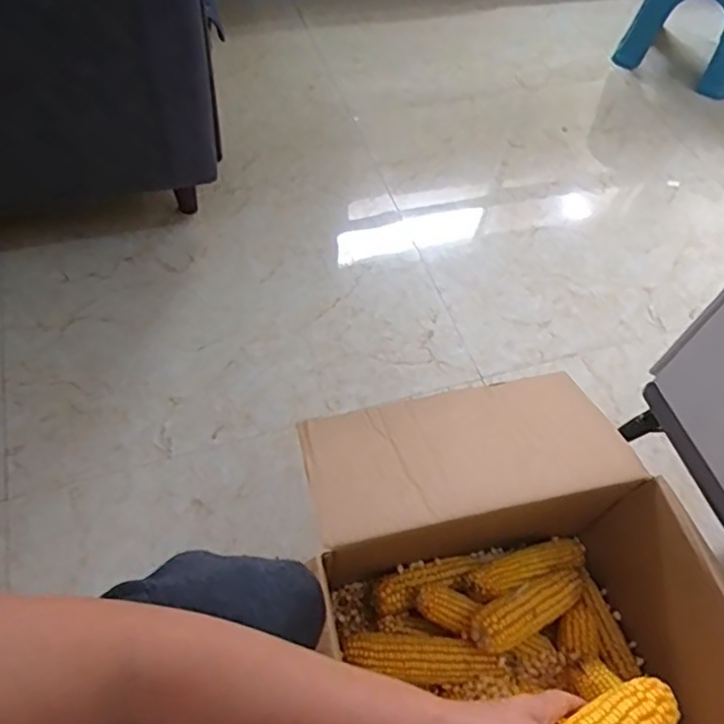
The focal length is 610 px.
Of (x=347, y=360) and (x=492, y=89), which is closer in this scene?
(x=347, y=360)

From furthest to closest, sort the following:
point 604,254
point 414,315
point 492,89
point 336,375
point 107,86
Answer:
point 492,89 > point 604,254 > point 414,315 > point 336,375 > point 107,86

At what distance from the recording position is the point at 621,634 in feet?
2.710

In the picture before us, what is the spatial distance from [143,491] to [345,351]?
1.356 ft

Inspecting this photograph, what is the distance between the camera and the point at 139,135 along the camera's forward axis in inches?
37.87

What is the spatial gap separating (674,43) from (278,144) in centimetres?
114.3

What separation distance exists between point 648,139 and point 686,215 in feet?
0.946

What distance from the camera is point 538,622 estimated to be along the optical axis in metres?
0.735

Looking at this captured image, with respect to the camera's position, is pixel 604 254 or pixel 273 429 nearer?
pixel 273 429

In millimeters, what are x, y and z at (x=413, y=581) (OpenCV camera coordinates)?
(66, 282, 781)

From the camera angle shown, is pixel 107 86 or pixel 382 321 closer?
pixel 107 86

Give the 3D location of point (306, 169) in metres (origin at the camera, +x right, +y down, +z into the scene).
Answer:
(-0.126, -0.440, 1.394)

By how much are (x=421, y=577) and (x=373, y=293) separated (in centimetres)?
61.3

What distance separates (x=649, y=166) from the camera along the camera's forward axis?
60.53 inches

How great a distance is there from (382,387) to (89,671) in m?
0.804

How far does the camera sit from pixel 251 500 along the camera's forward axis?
3.217 feet

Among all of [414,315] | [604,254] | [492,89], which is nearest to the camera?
[414,315]

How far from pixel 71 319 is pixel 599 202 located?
3.752 ft

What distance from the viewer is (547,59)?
1.726 meters

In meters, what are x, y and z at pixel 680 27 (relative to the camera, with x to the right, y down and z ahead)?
(0.863, -0.904, 1.648)

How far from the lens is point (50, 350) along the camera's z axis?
1056 millimetres

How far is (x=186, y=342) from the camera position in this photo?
1098mm

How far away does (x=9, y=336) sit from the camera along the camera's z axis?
1046mm
